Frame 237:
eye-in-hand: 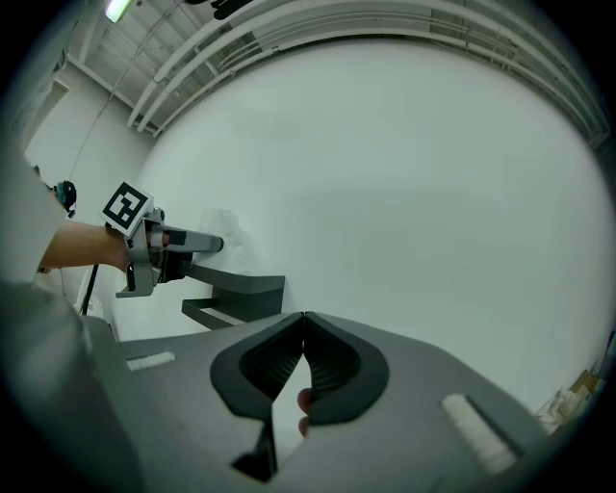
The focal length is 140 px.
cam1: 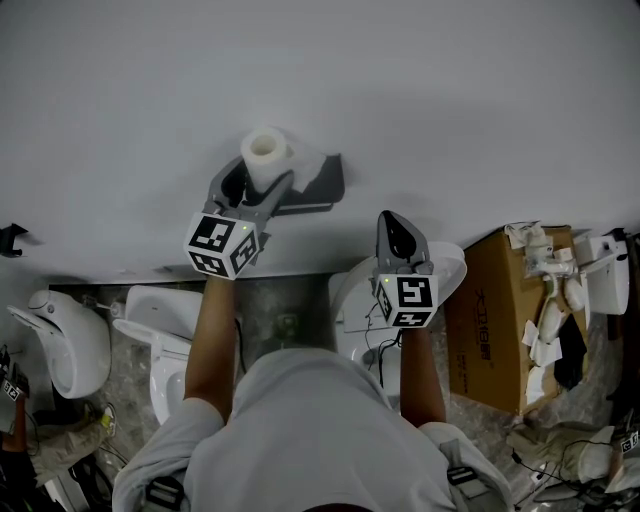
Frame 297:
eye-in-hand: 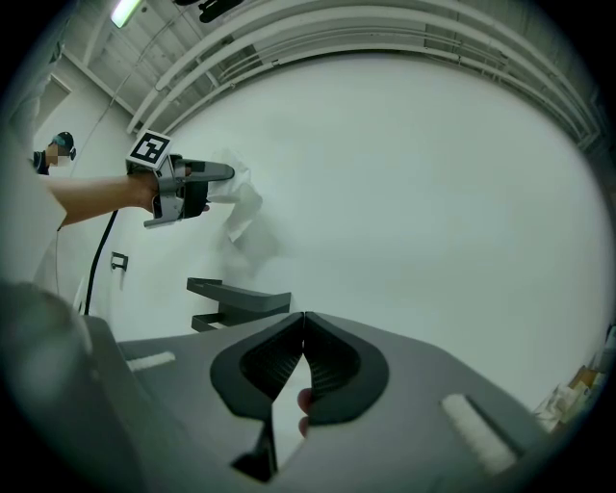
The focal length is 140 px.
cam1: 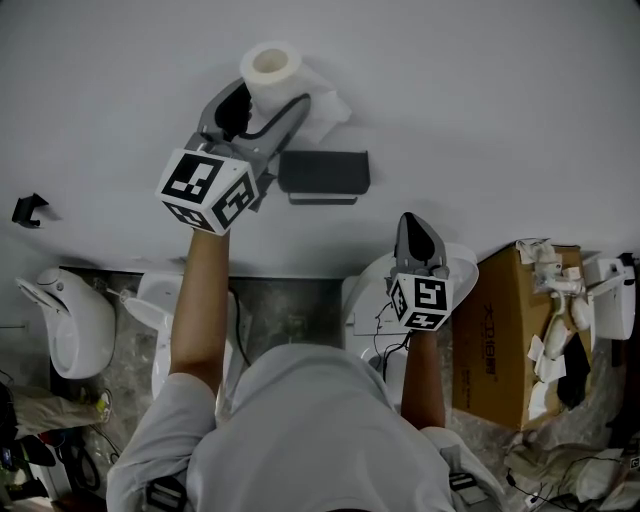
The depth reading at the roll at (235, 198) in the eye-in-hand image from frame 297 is 27 cm.
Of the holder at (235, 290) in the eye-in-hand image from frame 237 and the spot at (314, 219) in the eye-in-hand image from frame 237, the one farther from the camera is the spot at (314, 219) in the eye-in-hand image from frame 237.
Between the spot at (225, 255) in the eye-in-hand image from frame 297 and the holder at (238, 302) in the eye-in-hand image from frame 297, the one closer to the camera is the holder at (238, 302) in the eye-in-hand image from frame 297.
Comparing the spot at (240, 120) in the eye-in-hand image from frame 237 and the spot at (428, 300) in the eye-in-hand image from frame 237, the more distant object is the spot at (240, 120) in the eye-in-hand image from frame 237.
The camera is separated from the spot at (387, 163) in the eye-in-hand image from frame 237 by 23 cm.
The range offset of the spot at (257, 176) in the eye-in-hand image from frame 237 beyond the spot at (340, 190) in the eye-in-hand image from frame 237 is 6 cm.
